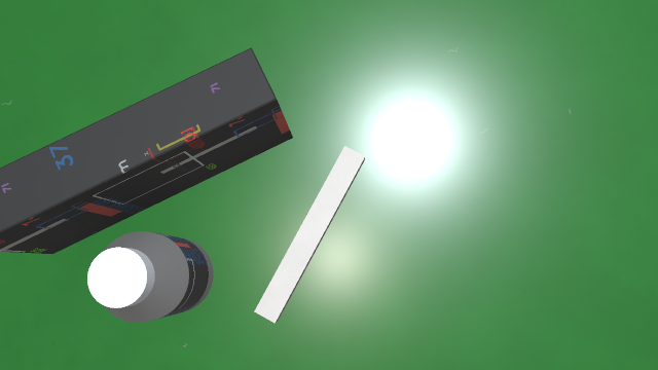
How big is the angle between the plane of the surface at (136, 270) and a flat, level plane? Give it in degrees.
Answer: roughly 0°
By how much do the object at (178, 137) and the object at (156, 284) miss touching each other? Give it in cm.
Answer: roughly 2.5 cm
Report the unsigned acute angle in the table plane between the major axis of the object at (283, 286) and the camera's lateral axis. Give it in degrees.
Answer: roughly 62°
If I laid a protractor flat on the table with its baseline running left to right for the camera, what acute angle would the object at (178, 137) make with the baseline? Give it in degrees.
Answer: roughly 26°
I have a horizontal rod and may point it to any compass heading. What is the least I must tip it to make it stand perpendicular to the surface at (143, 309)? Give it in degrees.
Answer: roughly 28°
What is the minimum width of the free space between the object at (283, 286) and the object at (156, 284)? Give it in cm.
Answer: roughly 3.5 cm
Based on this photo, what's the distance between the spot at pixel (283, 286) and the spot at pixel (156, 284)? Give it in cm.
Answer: roughly 9.7 cm
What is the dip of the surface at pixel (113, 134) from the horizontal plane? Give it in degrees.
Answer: roughly 0°
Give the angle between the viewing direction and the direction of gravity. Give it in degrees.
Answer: roughly 8°
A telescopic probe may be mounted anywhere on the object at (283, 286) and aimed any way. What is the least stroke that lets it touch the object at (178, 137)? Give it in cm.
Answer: roughly 3.5 cm
